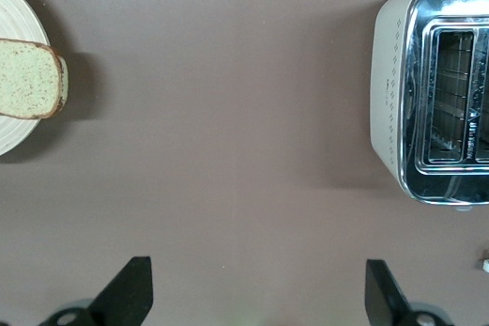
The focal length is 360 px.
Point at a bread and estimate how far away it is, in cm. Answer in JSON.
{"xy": [25, 81], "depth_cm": 53.5}
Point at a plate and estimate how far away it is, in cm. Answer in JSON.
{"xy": [8, 18], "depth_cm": 52.3}
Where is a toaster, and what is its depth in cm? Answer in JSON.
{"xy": [464, 43], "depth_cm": 38.6}
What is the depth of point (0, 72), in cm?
53.8
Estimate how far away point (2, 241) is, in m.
0.634
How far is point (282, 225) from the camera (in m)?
0.618
